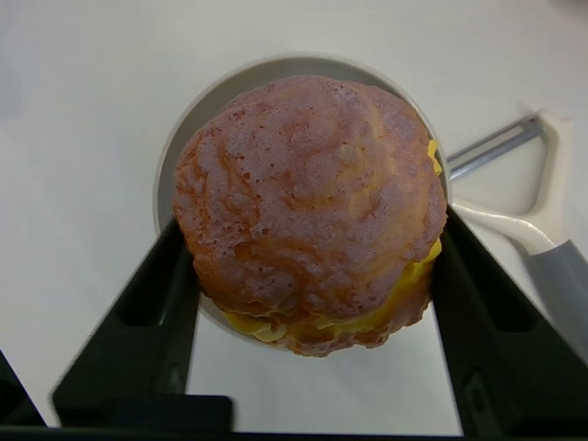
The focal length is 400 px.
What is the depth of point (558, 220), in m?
0.195
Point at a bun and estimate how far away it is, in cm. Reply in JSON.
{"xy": [310, 209], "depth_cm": 8.6}
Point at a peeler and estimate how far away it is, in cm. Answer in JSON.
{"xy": [548, 244], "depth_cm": 19.2}
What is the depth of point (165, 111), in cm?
22.6
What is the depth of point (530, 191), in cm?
20.8
